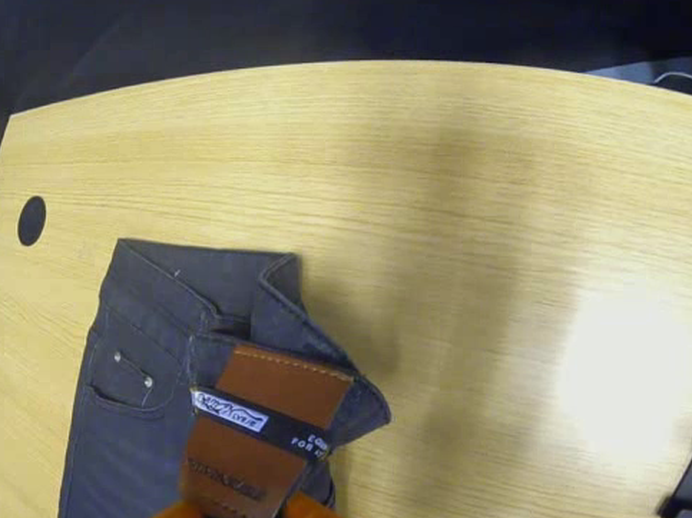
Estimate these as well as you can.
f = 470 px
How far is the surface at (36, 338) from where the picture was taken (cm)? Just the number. 33.5
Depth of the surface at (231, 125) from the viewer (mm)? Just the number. 294
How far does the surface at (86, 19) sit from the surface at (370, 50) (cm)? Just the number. 51.0
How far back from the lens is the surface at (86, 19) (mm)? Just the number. 426
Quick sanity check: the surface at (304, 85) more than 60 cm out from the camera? no
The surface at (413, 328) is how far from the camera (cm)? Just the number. 22.8
